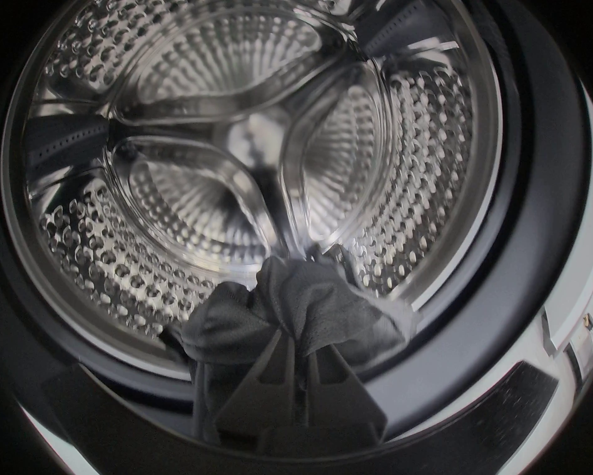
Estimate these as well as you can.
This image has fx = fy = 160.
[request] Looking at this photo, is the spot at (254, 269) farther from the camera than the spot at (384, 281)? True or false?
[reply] true
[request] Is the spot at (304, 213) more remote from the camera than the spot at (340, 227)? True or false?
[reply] false
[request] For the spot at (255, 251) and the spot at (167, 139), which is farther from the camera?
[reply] The spot at (255, 251) is more distant.
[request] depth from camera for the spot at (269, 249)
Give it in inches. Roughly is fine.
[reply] The depth is 11 inches.
